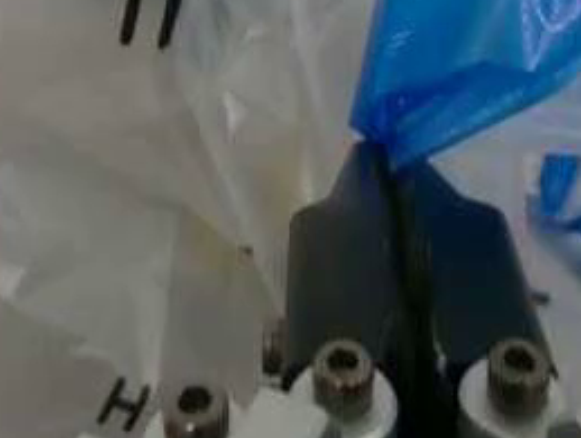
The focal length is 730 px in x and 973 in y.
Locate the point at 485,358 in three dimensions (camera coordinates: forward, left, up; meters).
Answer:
(0.090, -0.024, -0.013)

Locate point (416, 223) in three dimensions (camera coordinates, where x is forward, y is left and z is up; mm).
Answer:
(110, -19, 0)

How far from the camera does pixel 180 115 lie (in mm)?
303

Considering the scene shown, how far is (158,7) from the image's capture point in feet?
0.957

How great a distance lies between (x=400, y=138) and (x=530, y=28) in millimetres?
25

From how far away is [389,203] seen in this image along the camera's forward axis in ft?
0.380

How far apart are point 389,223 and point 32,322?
25.8 cm

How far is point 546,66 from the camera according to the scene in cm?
11.7

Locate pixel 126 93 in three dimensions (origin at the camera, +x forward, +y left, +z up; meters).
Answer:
(0.298, 0.066, 0.038)

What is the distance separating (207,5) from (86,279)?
106 mm

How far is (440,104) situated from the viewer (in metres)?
0.120

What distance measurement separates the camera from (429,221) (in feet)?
0.361

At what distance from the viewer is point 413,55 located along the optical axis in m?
0.119

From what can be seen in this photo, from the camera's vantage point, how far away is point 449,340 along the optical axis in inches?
3.61

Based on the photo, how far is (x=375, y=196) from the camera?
0.116m
